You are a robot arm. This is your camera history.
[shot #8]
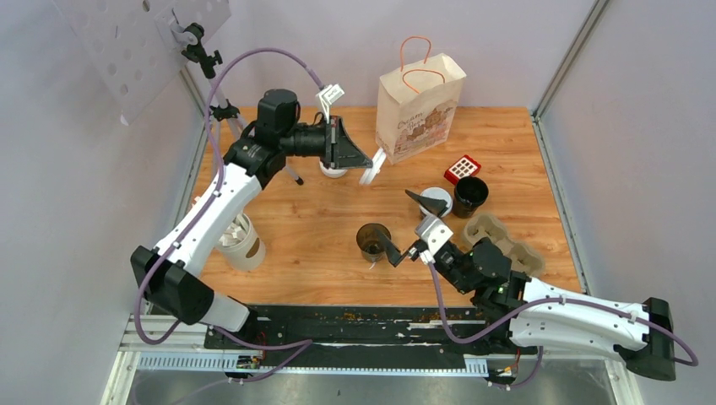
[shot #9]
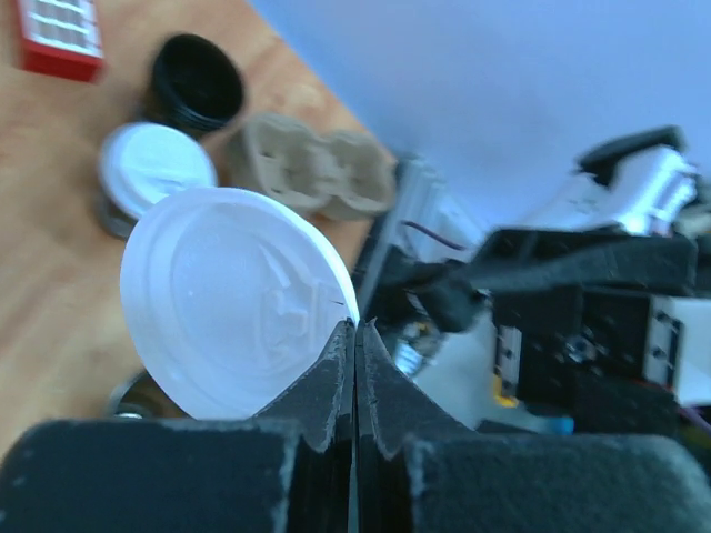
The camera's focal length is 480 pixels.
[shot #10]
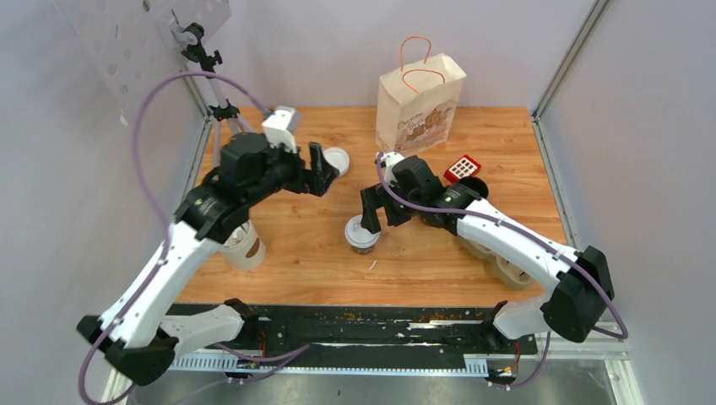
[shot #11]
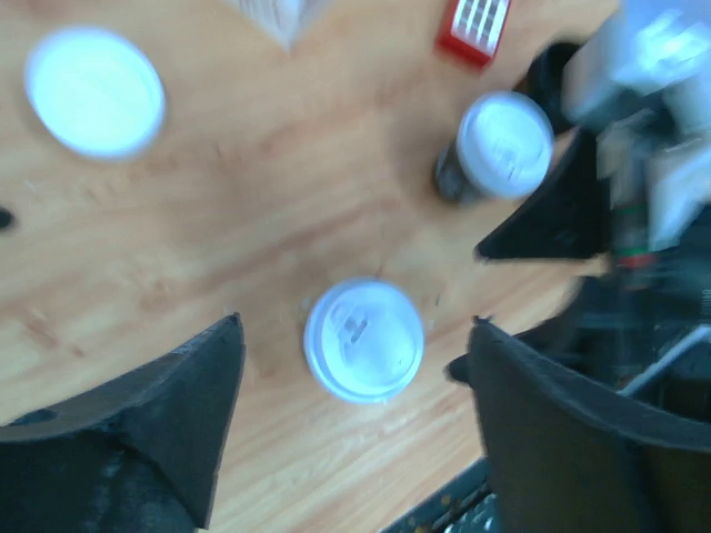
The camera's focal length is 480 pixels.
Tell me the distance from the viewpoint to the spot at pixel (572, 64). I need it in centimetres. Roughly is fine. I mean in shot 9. roughly 66 cm
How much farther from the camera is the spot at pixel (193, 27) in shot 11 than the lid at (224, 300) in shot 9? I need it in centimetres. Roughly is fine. 28 cm
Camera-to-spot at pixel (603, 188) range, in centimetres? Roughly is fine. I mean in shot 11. roughly 26 cm
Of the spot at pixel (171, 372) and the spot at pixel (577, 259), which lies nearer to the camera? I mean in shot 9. the spot at pixel (171, 372)
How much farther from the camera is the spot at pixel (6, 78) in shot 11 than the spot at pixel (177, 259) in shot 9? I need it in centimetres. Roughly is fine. 22 cm
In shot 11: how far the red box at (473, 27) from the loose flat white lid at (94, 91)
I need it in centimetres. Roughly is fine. roughly 38 cm
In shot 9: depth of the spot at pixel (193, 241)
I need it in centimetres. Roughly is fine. roughly 17 cm
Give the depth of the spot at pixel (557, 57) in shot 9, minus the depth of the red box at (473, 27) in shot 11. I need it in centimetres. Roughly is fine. 14 cm
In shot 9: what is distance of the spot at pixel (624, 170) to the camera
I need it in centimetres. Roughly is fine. roughly 52 cm
